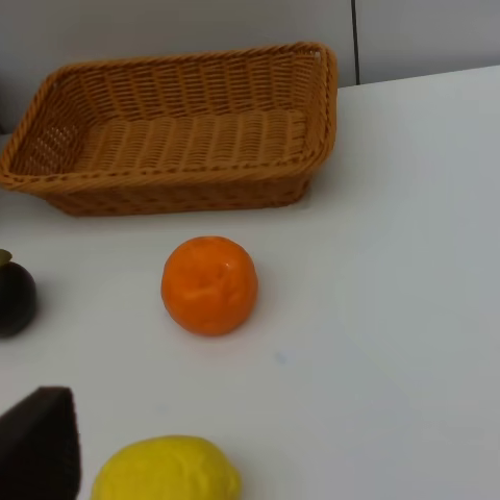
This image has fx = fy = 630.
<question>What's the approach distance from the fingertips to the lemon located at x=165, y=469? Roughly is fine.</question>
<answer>0.18 metres</answer>
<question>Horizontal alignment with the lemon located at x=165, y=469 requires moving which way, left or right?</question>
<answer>left</answer>
